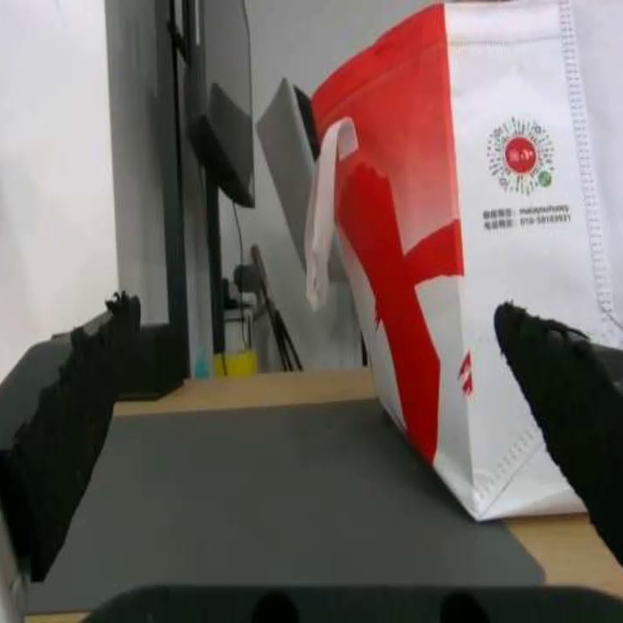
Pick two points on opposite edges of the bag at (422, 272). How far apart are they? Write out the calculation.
Actual size ≈ 23.6 cm
Edges: (308, 294), (610, 238)
Size in pixels = √((610 - 308)² + (294 - 238)²) = 307 px
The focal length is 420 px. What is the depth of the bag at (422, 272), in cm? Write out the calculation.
Distance from the camera = focal length · actual size / size in pixels = 420 · 23.6 / 307 = 32.3 cm
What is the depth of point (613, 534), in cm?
8.4
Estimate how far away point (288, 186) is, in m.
1.910
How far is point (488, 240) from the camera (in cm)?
28.7
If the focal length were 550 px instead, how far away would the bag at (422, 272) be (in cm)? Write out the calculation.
Distance from the camera = focal length · actual size / size in pixels = 550 · 23.6 / 307 = 42.3 cm
